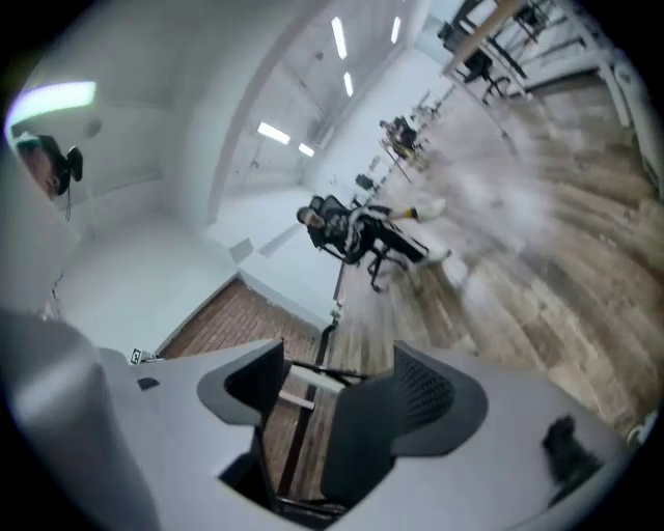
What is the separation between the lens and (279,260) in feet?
8.376

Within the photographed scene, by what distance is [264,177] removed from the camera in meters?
3.934

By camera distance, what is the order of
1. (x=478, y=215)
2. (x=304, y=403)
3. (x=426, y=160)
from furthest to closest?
(x=426, y=160) > (x=304, y=403) > (x=478, y=215)

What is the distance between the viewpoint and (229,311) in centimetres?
148.3

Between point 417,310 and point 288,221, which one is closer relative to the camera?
point 417,310

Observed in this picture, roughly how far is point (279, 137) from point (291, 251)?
8.766 feet

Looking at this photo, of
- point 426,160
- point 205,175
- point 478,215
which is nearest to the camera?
point 478,215

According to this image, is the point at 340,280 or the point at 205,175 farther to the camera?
the point at 340,280

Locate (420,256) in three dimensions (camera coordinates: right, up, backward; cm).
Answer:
(61.3, 5.9, -105.8)

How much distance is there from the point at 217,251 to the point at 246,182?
106.09 inches

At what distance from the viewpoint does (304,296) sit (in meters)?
2.035

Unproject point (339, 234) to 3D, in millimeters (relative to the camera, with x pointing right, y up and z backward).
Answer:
(38, 296, -1534)

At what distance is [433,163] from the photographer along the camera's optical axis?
6.757 feet

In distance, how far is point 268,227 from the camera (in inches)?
111.20

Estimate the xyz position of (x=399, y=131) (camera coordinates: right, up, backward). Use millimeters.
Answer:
(1516, 3172, -2906)

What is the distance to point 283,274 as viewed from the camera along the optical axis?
2.098 meters

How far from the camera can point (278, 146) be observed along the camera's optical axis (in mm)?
3626

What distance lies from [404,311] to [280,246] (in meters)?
2.453

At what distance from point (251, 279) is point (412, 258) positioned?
1778 millimetres

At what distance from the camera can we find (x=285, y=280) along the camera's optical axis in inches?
80.12

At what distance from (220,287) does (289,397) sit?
1.323m

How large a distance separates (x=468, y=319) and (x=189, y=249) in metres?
2.636

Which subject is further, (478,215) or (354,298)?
(354,298)
